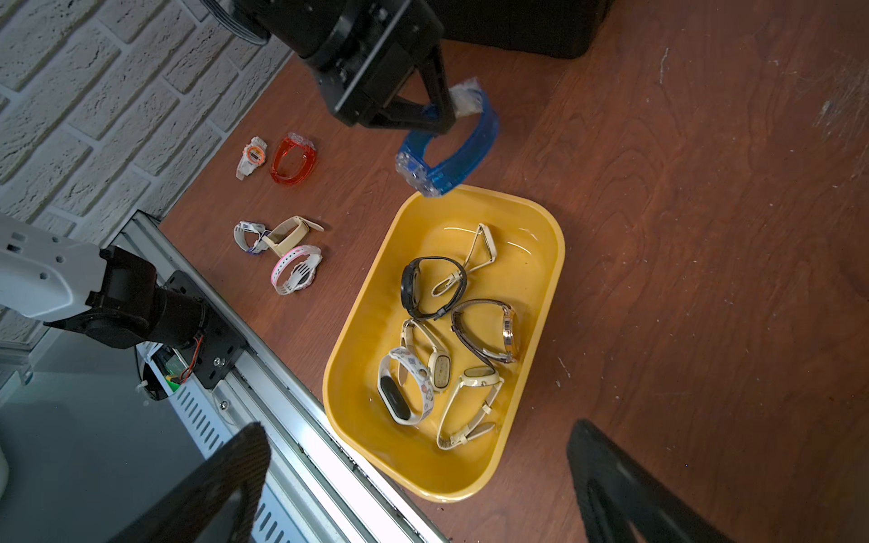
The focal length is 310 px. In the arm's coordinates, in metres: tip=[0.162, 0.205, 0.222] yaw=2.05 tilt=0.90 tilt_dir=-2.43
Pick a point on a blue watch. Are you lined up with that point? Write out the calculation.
Blue watch: at (463, 150)
Going straight down, the gripper lands at: (484, 419)
Offset right in the image ≈ 0.010 m, ignoring height (the point only appears left of the landing spot because of the viewpoint)
Offset up in the image ≈ 0.167 m
Image right, in the arm's axes = (cos(yaw), sin(yaw)) = (cos(2.05), sin(2.05)) = (-0.461, 0.887)
Image up, in the arm's axes = (-sin(yaw), cos(yaw)) = (-0.887, -0.461)
Move = offset right · image right + offset up · image up = 0.010 · (-0.461, 0.887) + 0.167 · (-0.887, -0.461) = (-0.153, -0.068) m
New position = tip + move = (0.162, 0.205) + (-0.153, -0.068) = (0.009, 0.137) m
Length of the move = √((-0.153)² + (-0.068)²) = 0.167 m
Lined up (within 0.02 m)? 0.167 ≥ 0.02, so no
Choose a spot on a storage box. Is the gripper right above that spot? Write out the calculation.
Storage box: at (557, 245)
Going straight down, the gripper lands at: (484, 419)
Offset right in the image ≈ 0.076 m
Offset up in the image ≈ 0.129 m
Image right, in the arm's axes = (cos(yaw), sin(yaw)) = (cos(2.05), sin(2.05)) = (-0.461, 0.887)
Image up, in the arm's axes = (-sin(yaw), cos(yaw)) = (-0.887, -0.461)
Move = offset right · image right + offset up · image up = 0.076 · (-0.461, 0.887) + 0.129 · (-0.887, -0.461) = (-0.149, 0.008) m
New position = tip + move = (0.162, 0.205) + (-0.149, 0.008) = (0.013, 0.213) m
Length of the move = √((-0.149)² + 0.008²) = 0.149 m
Lined up (within 0.02 m)? 0.149 ≥ 0.02, so no
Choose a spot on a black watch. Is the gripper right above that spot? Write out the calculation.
Black watch: at (412, 286)
Going straight down, the gripper lands at: (484, 419)
Offset right in the image ≈ -0.060 m
Offset up in the image ≈ 0.114 m
Image right, in the arm's axes = (cos(yaw), sin(yaw)) = (cos(2.05), sin(2.05)) = (-0.461, 0.887)
Image up, in the arm's axes = (-sin(yaw), cos(yaw)) = (-0.887, -0.461)
Move = offset right · image right + offset up · image up = -0.060 · (-0.461, 0.887) + 0.114 · (-0.887, -0.461) = (-0.073, -0.106) m
New position = tip + move = (0.162, 0.205) + (-0.073, -0.106) = (0.089, 0.099) m
Length of the move = √((-0.073)² + (-0.106)²) = 0.129 m
Lined up (within 0.02 m)? 0.129 ≥ 0.02, so no
